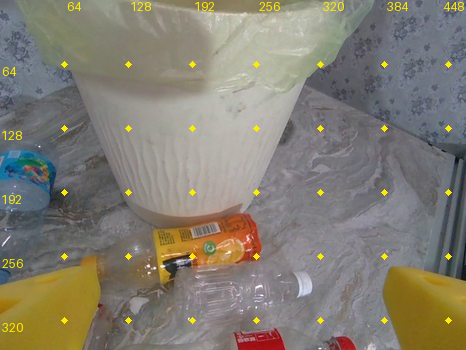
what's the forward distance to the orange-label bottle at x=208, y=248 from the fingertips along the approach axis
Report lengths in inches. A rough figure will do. 8in.
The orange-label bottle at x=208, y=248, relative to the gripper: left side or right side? Left.
